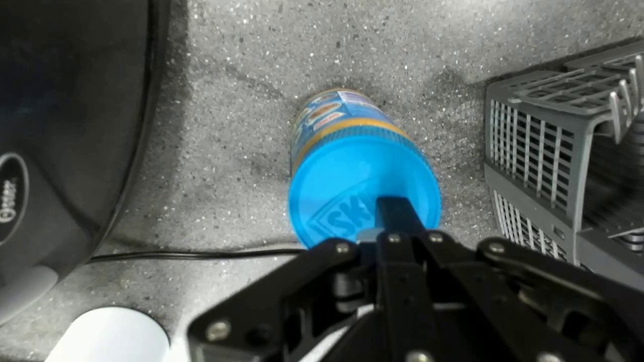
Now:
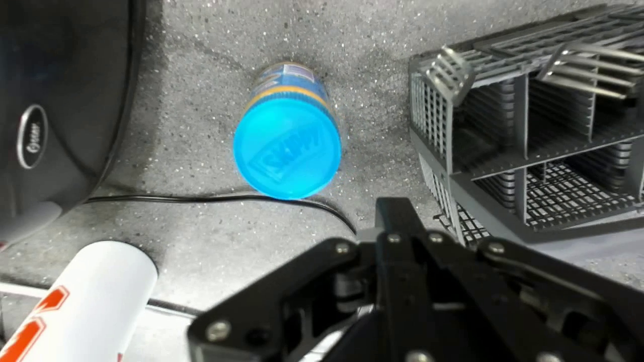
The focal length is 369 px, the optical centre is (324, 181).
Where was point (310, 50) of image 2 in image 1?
[366, 74]
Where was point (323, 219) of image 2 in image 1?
hidden
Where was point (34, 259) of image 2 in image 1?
[19, 330]
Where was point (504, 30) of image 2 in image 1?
[602, 47]
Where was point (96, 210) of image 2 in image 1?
[97, 271]
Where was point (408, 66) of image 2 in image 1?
[485, 90]
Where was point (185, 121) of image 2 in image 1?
[210, 162]
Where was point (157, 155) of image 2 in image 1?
[174, 202]
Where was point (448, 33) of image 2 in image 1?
[534, 51]
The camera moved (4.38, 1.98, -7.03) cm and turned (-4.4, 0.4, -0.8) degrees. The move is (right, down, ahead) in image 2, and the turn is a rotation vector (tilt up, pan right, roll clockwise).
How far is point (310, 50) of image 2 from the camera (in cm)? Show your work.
Same point in image 1: (366, 74)
Lens distortion: small
Corrected for the turn = (366, 74) rotated by (4.4, -0.4, 0.8) degrees = (366, 43)
Parallax in x = 366 − 310 = 56 px
Pixels from centre = 366 − 324 = 42 px
Depth = (focal length × move right − pixels from centre × move ahead) / parallax = (369 × 4.38 − 42 × (-7.03)) / 56 = (1616.22 − (-295.26)) / 56 = 1911.48 / 56 = 34.1 cm
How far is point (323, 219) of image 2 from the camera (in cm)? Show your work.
Same point in image 1: hidden, so can't triangulate
Estimated depth ≈ 43.0 cm
